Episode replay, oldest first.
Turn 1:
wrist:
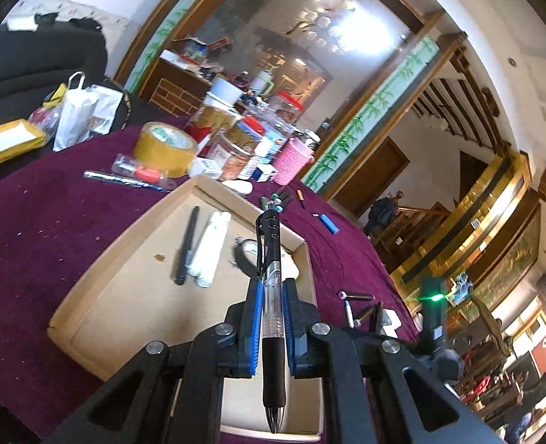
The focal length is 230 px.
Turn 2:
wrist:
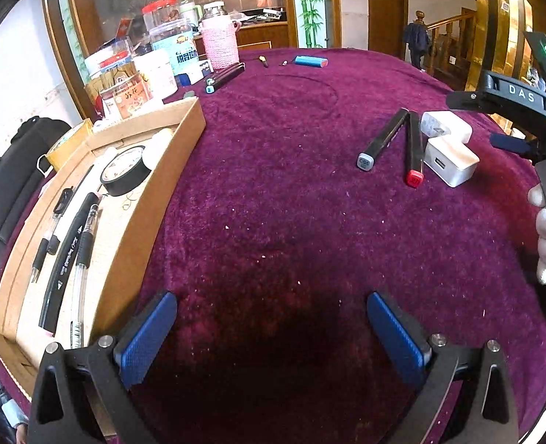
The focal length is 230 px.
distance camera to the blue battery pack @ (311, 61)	39.0 centimeters
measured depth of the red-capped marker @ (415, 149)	16.5 centimeters
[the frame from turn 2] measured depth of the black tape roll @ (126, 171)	18.4 centimeters
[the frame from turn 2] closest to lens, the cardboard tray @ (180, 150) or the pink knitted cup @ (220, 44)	The cardboard tray
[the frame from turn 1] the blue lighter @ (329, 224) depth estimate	67.4 centimeters
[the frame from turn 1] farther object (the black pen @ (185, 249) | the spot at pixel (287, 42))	The spot at pixel (287, 42)
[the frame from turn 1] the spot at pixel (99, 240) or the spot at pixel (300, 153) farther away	The spot at pixel (300, 153)
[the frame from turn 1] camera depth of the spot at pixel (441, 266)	180.3 centimeters
